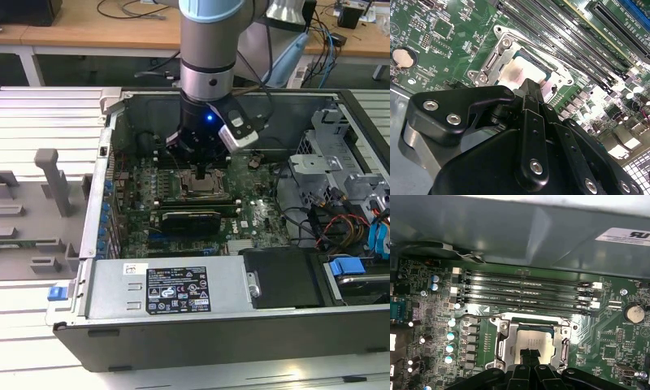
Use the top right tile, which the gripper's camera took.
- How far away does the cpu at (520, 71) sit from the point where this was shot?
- Around 17.0 centimeters.
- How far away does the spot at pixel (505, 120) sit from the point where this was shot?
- Around 11.3 centimeters.
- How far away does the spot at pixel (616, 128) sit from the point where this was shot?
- Around 21.3 centimeters.
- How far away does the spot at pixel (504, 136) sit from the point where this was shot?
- Around 8.0 centimeters.
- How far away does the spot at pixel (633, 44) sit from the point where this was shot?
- Around 15.6 centimeters.
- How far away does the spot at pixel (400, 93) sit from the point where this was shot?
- Around 18.4 centimeters.
